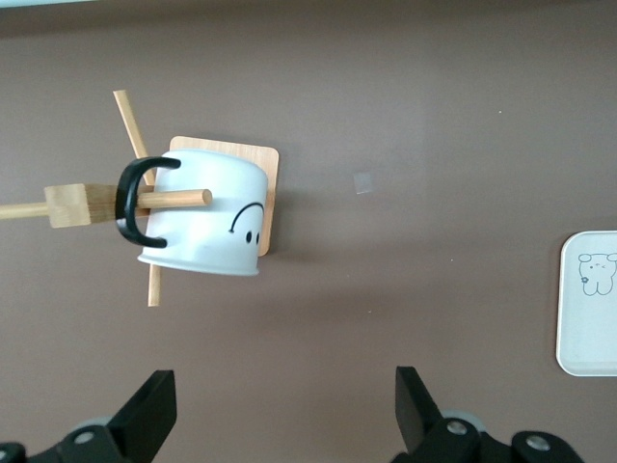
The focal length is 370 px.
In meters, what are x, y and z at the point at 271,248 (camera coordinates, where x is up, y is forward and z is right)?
(-0.019, 0.562, -0.060)

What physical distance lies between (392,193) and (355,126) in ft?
0.36

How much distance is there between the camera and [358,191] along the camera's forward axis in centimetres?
54.7

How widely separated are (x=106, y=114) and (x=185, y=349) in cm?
37.6

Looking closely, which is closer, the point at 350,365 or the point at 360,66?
the point at 360,66

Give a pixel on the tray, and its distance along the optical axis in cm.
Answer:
(590,304), 54.8 cm

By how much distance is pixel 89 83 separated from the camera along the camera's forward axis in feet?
1.79

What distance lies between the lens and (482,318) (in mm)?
560

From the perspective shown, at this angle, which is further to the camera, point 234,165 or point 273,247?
point 273,247

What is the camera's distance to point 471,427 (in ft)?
0.35

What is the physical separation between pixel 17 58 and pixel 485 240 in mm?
737

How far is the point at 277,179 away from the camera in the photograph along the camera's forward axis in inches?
21.62

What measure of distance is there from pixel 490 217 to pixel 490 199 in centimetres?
2.7

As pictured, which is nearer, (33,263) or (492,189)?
(492,189)

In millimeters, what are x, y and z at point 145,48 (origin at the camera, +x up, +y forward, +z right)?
(271, 537, -241)

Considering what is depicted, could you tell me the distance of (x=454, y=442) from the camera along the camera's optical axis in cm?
9.8

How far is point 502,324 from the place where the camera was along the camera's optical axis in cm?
56.0

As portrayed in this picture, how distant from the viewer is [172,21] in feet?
1.74

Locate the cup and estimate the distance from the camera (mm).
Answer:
[207, 224], 248 mm
